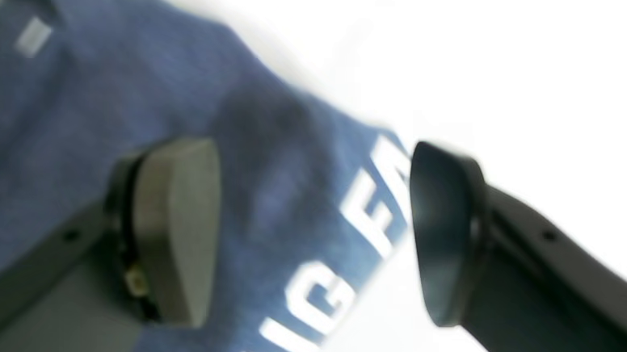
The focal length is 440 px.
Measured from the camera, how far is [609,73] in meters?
0.30

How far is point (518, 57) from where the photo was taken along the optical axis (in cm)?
28.8

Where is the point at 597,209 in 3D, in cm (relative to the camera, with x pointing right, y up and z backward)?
(17.5, -2.1, -27.3)

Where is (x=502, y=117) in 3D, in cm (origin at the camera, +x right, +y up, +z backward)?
(11.7, 3.6, -27.7)

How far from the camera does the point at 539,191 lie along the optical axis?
0.27 metres

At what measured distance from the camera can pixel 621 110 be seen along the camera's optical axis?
0.956 feet

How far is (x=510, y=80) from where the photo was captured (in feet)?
0.93

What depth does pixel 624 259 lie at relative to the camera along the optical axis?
26.9 centimetres

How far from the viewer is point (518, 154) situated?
0.27 m

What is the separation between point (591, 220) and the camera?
271mm

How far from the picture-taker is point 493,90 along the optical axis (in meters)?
0.28
